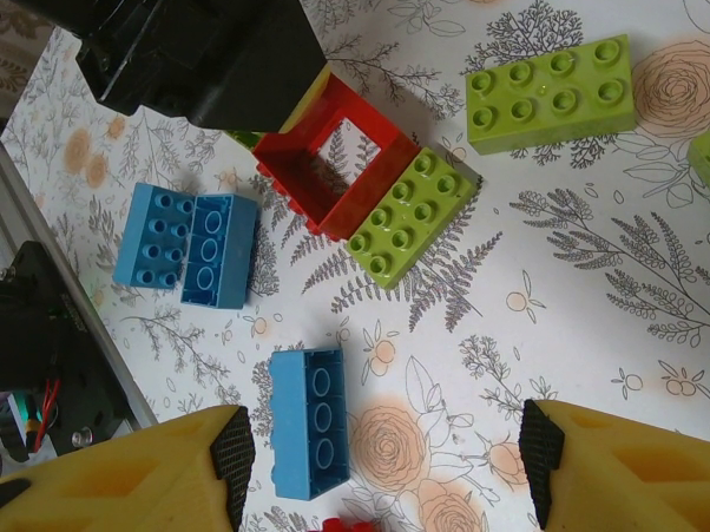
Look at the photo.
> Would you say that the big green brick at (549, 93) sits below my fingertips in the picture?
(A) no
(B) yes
A
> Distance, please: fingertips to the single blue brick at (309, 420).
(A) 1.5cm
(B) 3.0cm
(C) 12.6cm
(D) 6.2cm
C
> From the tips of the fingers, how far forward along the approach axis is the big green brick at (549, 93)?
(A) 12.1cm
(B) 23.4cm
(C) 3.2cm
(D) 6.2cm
A
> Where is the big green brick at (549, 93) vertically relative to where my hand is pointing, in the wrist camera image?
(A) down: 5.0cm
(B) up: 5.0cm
B
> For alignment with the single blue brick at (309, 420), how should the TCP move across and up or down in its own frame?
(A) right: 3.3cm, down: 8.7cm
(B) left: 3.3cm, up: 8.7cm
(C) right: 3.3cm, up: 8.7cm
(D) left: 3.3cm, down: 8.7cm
D
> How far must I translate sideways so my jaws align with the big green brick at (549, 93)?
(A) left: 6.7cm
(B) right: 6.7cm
B
